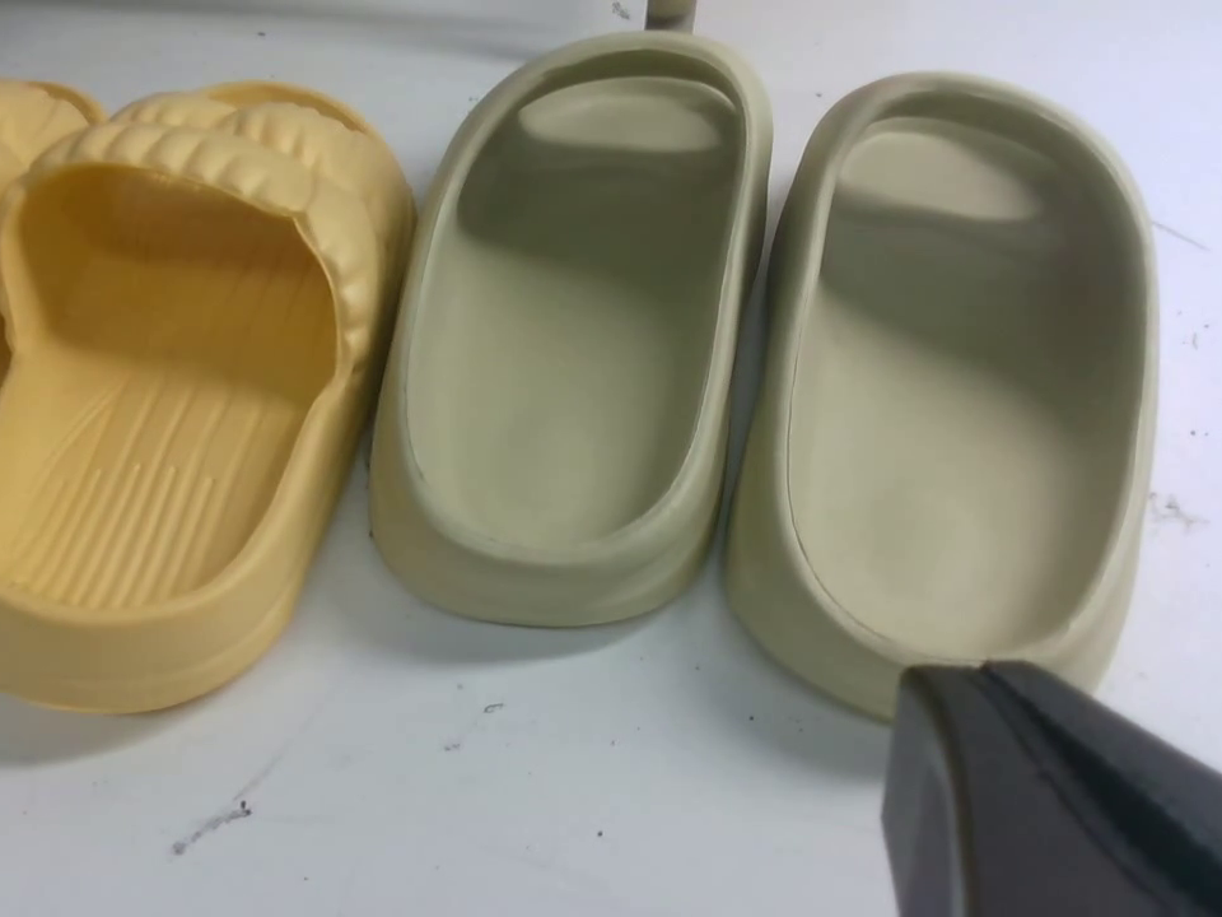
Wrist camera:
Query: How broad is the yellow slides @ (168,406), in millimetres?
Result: 93 millimetres
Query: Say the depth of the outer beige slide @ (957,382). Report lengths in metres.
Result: 0.304 metres
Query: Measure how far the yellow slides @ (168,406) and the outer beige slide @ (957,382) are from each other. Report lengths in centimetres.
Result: 20.9 centimetres
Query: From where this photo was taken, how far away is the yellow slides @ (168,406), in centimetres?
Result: 30.7 centimetres
